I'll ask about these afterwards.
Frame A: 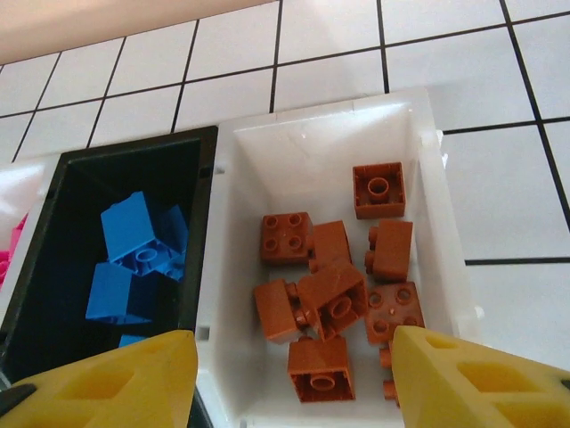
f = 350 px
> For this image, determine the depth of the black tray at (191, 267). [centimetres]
Around 17.9 centimeters.
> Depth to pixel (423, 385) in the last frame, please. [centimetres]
Somewhere near 7.3 centimeters.
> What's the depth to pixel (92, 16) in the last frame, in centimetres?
Roughly 41.6 centimeters from the viewpoint.
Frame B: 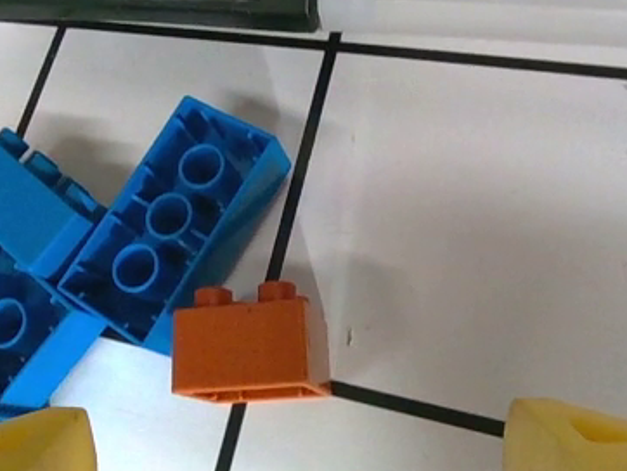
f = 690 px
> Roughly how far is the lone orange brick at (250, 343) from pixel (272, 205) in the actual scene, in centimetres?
It comes to 5.4 centimeters.
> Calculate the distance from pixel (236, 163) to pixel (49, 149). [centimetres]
That's roughly 7.2 centimeters.
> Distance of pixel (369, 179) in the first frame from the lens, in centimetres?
Estimated at 23.7 centimeters.
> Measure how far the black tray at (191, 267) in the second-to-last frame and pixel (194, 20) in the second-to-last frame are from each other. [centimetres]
Roughly 34.3 centimeters in a straight line.
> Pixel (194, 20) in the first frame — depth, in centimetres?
It's roughly 40.3 centimeters from the lens.
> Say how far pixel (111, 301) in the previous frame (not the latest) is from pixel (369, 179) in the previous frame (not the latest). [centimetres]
About 19.1 centimeters apart.
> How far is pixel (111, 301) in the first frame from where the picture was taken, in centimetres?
23.4 centimeters.
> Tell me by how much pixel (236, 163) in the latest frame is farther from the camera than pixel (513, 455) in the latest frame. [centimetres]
Something like 9.7 centimeters.
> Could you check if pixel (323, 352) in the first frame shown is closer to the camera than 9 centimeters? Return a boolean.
false
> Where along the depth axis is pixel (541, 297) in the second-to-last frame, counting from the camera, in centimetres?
20.0 centimeters or so.
